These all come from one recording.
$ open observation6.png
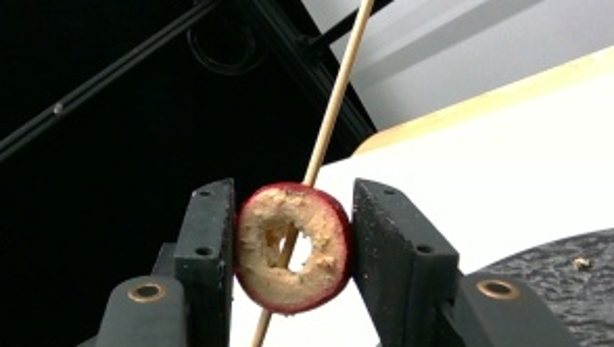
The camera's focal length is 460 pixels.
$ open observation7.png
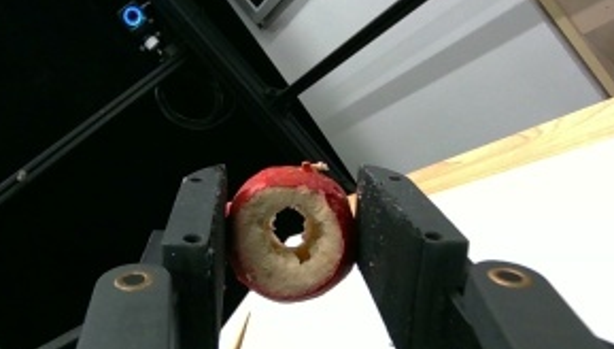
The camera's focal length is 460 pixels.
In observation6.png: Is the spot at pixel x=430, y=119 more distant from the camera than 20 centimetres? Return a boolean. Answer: True
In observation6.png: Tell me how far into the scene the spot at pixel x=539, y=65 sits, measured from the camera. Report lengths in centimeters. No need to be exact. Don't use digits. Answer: One hundred forty-five centimetres.
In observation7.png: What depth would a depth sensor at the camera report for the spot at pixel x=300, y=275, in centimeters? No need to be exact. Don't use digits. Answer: Nine centimetres.
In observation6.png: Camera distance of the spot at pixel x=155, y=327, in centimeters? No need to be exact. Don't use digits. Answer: Six centimetres.
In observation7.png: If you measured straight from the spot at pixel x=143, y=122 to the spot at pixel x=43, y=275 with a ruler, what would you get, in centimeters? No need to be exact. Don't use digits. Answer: Fifty-two centimetres.
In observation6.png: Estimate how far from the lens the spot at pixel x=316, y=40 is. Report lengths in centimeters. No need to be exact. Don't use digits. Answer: One hundred forty-six centimetres.
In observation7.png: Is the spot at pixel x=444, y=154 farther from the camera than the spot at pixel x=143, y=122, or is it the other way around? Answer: The spot at pixel x=444, y=154.
